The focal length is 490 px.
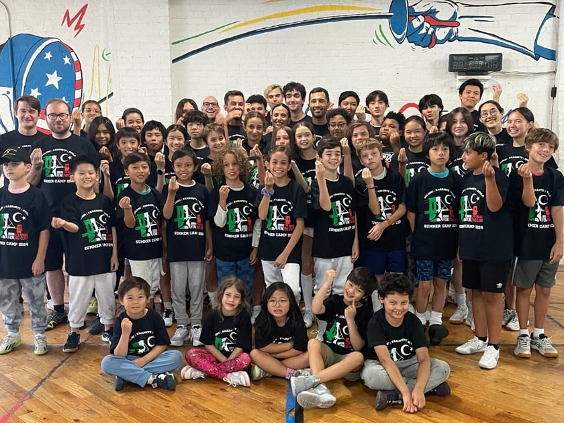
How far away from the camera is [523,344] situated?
3269 mm

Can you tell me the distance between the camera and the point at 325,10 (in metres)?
6.02

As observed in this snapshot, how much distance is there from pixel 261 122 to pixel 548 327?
276 centimetres

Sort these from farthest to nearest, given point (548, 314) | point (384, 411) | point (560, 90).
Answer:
point (560, 90) → point (548, 314) → point (384, 411)

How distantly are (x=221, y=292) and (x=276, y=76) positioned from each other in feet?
12.4

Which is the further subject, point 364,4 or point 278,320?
point 364,4

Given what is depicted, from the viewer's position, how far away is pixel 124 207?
10.9ft

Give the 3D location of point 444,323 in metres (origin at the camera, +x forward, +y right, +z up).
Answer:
(3.92, 1.30, -0.89)

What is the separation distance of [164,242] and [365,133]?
5.61 feet

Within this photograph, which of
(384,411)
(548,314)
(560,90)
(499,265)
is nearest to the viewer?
(384,411)

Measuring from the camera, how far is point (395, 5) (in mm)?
5986

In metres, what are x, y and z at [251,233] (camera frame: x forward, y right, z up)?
(3.58, -0.22, -0.16)

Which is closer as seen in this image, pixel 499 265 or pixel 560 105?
pixel 499 265

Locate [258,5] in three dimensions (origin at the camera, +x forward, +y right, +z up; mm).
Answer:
(6049, -296, 2548)

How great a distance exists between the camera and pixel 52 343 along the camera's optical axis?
3563 mm

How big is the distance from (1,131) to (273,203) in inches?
191

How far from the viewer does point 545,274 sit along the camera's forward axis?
10.8ft

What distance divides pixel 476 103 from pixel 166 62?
12.1 feet

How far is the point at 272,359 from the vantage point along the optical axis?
2970mm

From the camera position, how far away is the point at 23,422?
8.19ft

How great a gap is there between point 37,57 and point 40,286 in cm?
408

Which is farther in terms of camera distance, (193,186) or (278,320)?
(193,186)

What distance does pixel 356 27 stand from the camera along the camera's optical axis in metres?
6.03
